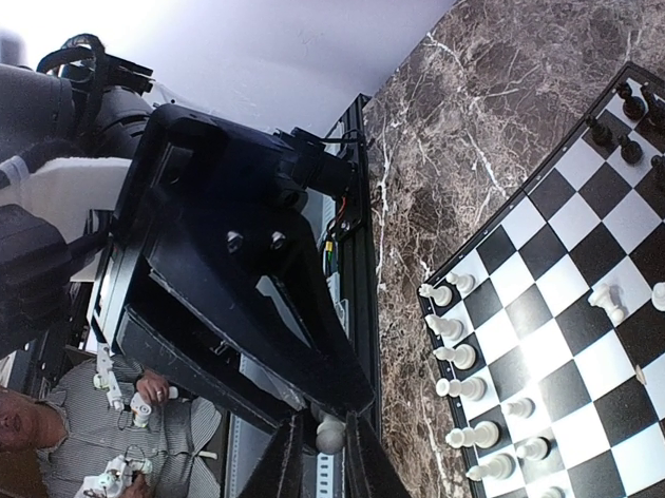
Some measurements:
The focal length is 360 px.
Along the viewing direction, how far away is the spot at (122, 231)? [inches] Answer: roughly 4.2 inches
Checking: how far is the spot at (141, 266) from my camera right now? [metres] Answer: roughly 0.101 metres
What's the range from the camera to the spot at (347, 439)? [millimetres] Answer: roughly 77 millimetres
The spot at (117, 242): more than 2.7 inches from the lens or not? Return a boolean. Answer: true
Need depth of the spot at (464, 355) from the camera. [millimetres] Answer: roughly 255 millimetres
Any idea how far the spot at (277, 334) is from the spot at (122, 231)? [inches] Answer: roughly 2.5 inches
